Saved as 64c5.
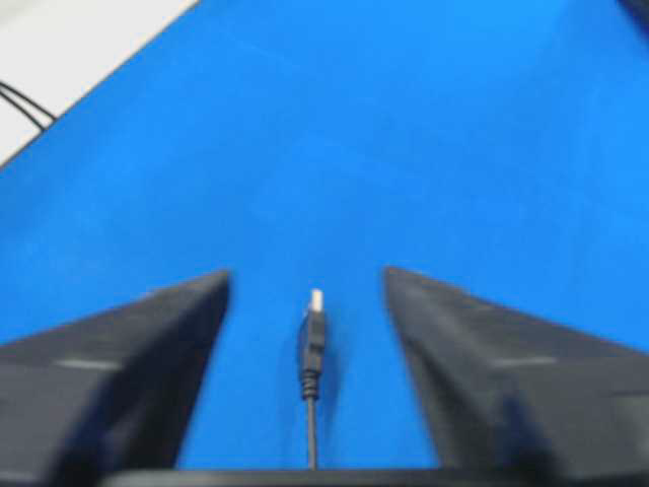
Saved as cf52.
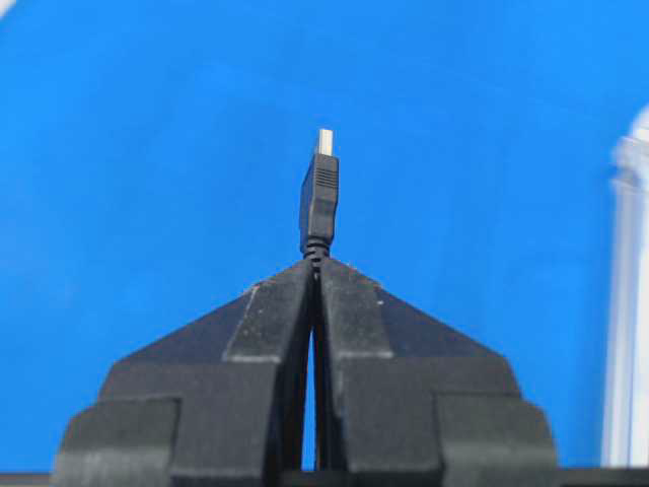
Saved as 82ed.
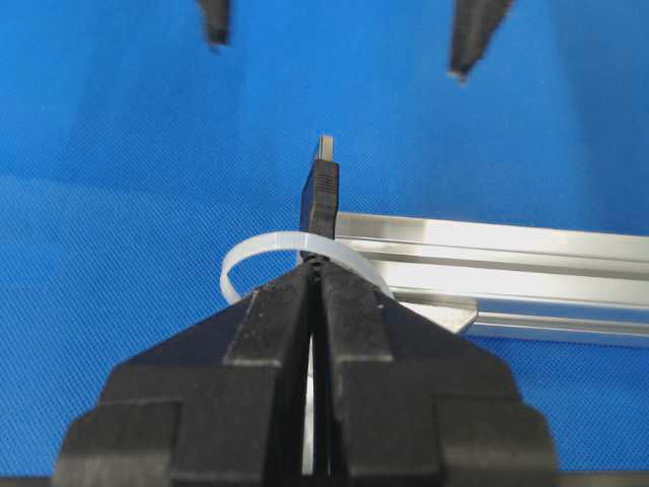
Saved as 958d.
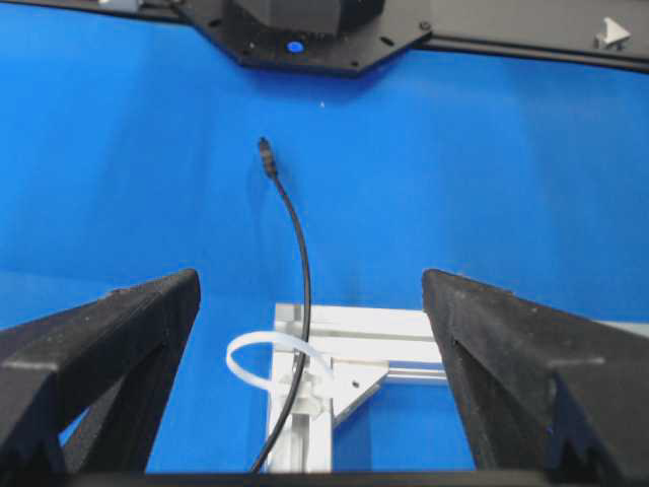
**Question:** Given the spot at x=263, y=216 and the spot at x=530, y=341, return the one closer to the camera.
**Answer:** The spot at x=530, y=341

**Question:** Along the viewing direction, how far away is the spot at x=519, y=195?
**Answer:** 43.7 cm

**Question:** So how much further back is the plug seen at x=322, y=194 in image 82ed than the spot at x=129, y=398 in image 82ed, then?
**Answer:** 8.0 cm

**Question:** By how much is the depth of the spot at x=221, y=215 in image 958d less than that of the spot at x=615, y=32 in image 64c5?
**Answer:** 7.7 cm

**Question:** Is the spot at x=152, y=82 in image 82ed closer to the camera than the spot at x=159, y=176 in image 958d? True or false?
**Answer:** True

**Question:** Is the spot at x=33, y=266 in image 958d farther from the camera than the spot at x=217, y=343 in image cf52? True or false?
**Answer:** True

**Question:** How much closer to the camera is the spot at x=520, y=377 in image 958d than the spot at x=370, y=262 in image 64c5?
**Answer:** 20.0 cm

